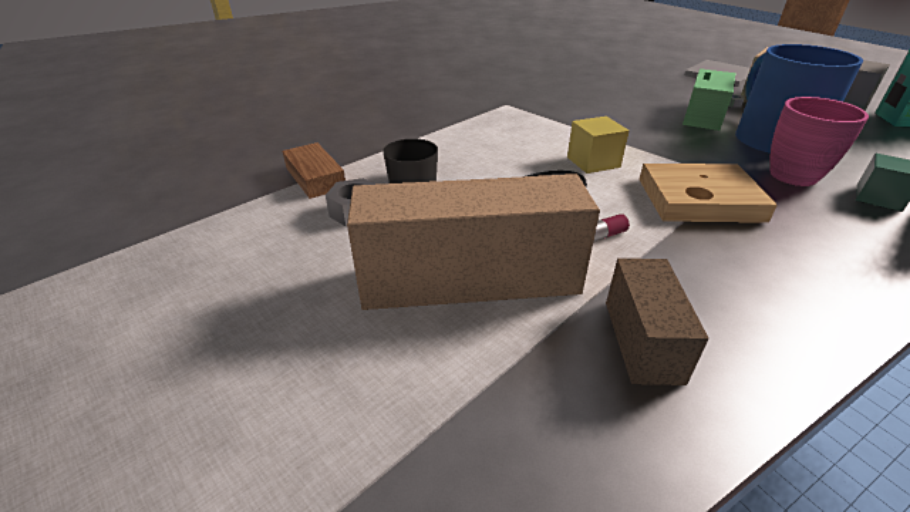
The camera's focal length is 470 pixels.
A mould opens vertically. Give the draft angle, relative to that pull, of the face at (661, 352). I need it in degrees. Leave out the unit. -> 0
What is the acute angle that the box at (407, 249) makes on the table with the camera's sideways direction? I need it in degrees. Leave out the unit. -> 6
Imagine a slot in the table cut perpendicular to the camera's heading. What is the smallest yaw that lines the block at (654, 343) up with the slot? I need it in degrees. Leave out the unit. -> 88
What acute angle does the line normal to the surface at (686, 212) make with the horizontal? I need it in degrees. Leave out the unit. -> 0
